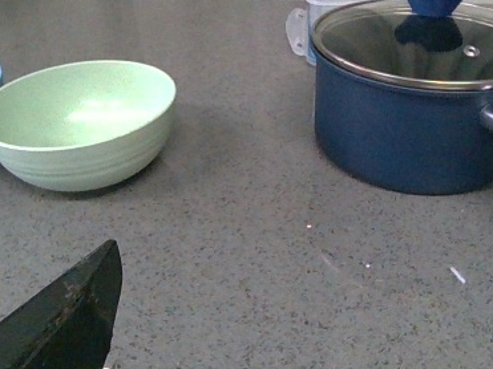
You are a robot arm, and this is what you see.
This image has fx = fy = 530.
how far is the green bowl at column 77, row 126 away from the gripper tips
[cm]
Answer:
It measures 36.9 cm.
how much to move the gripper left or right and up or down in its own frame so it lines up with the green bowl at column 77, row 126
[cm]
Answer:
Move 17.6 cm left and 13.6 cm down.
